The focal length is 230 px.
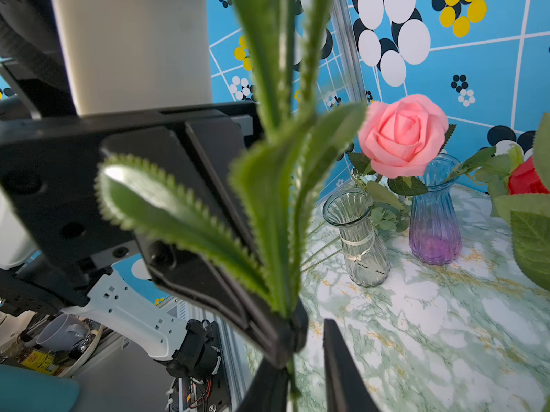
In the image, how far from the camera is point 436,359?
378 mm

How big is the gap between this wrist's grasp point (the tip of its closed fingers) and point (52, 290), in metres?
0.380

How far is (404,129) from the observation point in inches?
6.45

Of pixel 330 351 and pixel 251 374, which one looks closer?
pixel 330 351

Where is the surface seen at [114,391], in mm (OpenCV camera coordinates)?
(-398, 437, 639)

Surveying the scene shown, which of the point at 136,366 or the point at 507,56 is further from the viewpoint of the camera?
the point at 136,366

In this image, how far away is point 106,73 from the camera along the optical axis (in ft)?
0.296

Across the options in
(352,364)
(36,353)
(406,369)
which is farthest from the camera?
(36,353)

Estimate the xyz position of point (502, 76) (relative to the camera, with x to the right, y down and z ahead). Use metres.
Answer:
(0.421, -0.224, 0.377)

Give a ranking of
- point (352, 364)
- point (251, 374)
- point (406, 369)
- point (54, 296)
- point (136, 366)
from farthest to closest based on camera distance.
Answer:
point (136, 366)
point (251, 374)
point (406, 369)
point (54, 296)
point (352, 364)

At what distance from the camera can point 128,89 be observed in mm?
95

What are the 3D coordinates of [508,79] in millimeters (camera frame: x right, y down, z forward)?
(428, -217, 371)

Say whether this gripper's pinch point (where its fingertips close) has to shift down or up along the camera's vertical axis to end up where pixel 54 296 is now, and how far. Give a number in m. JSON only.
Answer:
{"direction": "down", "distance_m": 0.060}

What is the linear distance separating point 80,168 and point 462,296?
578 millimetres

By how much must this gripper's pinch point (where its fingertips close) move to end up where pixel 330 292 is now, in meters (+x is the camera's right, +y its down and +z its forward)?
(0.127, 0.147, 0.460)

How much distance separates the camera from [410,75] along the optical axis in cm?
55.0

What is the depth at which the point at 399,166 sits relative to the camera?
16.7 centimetres

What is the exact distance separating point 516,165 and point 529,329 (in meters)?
0.312

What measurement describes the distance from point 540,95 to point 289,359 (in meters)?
0.574

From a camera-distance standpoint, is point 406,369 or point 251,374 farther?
point 251,374

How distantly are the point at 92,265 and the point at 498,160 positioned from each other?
37.8 centimetres

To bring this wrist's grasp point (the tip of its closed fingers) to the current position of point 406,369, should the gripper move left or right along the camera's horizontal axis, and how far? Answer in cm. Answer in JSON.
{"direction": "right", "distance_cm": 22.2}

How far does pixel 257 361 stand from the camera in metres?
0.523

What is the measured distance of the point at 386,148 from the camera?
0.553 ft

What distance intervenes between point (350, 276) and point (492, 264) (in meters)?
0.288

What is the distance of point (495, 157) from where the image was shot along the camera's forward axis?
25.3 centimetres

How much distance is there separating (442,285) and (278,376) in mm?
532
